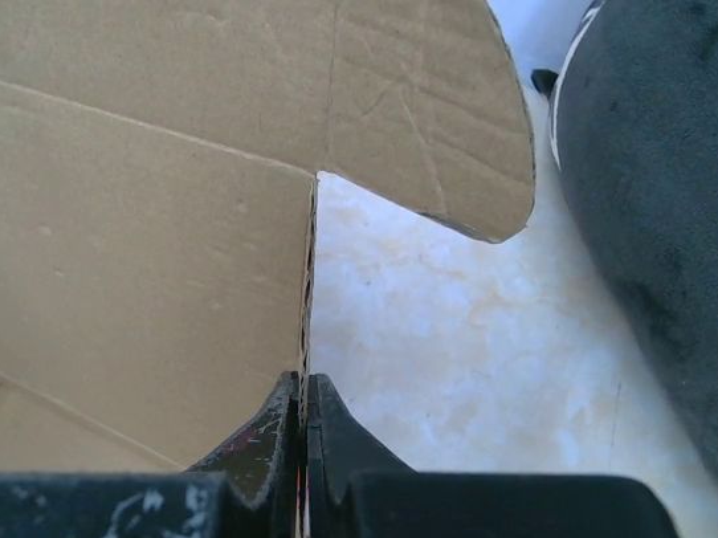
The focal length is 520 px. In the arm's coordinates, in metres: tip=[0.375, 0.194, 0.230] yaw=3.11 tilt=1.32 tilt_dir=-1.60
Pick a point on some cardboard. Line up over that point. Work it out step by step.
Cardboard: pixel (106, 162)
Where the gripper would land: (308, 490)
Gap right in the image ≈ -0.059 m
Gap up in the image ≈ 0.066 m
Image right, in the arm's axes = (cos(yaw), sin(yaw)) = (cos(3.11), sin(3.11)) = (-1.000, 0.032)
Image up, in the arm's axes = (-sin(yaw), cos(yaw)) = (-0.032, -1.000)
Move = gap right * image right + gap up * image up = -0.059 * (-1.000, 0.032) + 0.066 * (-0.032, -1.000) = (0.057, -0.068) m
Goal = tip + move = (0.375, 0.194) + (0.057, -0.068) = (0.432, 0.126) m
Length of the move = sqrt(0.057^2 + (-0.068)^2) = 0.089 m
Lined up before the move (within 0.02 m)? 0.089 >= 0.02, so no
